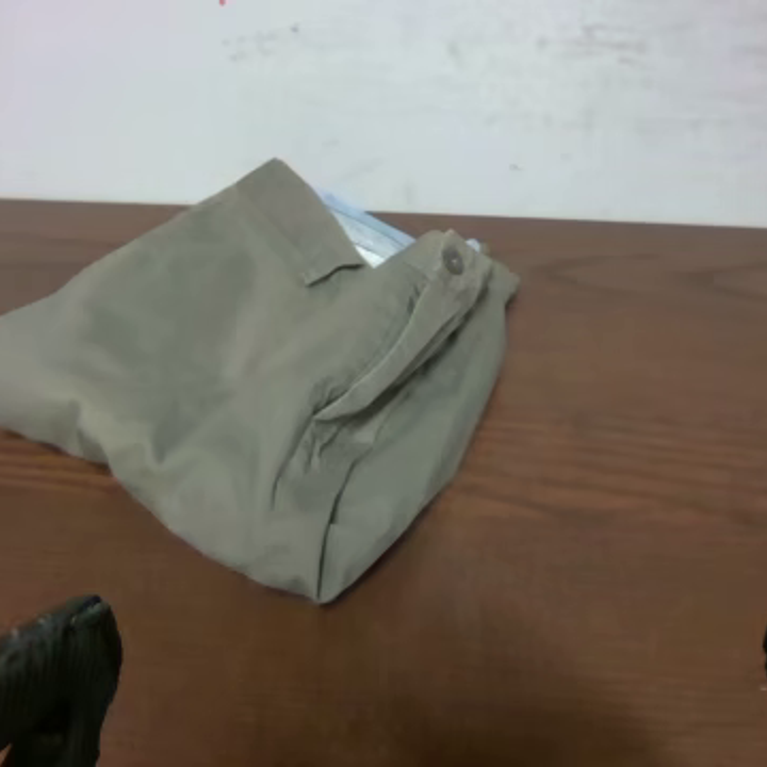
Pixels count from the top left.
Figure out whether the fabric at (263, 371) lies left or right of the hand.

To reach the fabric at (263, 371), the hand has to go left.

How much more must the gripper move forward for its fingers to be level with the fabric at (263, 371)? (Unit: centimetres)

The approach-axis offset between the TCP and the fabric at (263, 371) is 25.6 centimetres.

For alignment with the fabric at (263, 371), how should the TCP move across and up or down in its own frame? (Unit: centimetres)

Aligning the claw with the fabric at (263, 371) in the gripper frame takes 9.6 centimetres left and 8.1 centimetres down.

